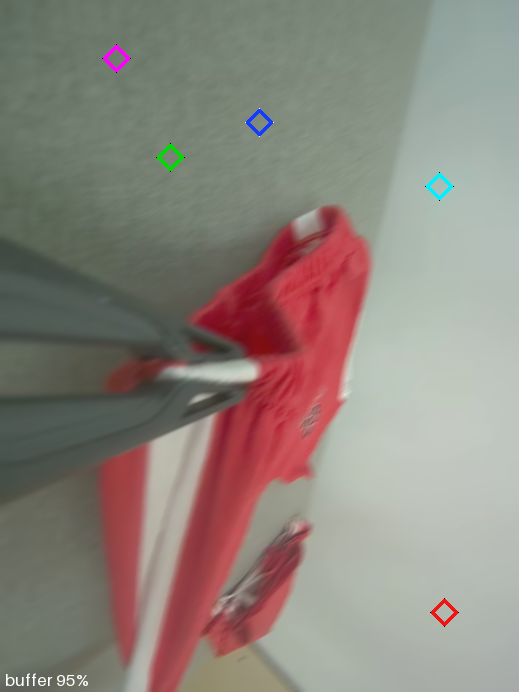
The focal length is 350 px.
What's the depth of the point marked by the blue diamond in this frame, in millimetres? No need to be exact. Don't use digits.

One hundred eighty-nine millimetres

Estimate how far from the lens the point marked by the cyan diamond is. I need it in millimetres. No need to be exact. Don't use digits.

Four hundred seventy-six millimetres

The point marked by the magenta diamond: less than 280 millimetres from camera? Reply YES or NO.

YES

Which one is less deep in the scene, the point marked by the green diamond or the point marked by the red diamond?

The point marked by the green diamond

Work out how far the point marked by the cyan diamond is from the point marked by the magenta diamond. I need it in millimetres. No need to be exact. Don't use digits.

Four hundred sixty-two millimetres

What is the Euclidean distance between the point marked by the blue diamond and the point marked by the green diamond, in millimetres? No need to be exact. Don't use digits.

Fifty-nine millimetres

